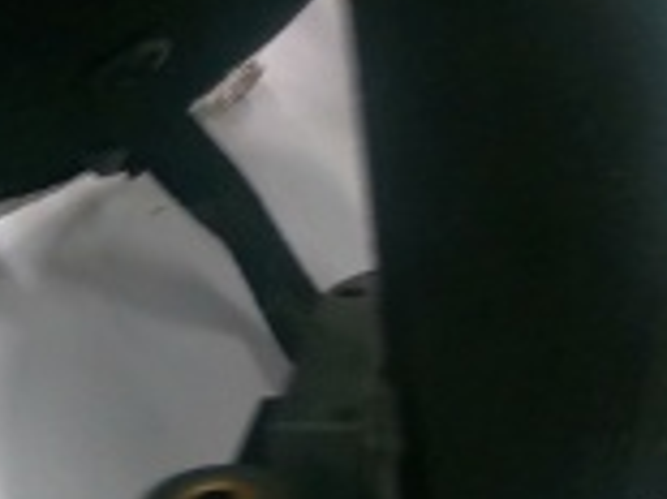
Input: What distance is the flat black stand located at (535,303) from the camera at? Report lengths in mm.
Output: 85
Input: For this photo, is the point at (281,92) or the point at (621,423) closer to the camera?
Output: point at (621,423)
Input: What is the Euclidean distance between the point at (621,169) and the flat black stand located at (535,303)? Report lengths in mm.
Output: 15
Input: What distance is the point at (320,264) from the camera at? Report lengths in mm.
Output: 153
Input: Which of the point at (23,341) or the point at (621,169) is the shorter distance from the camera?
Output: point at (621,169)
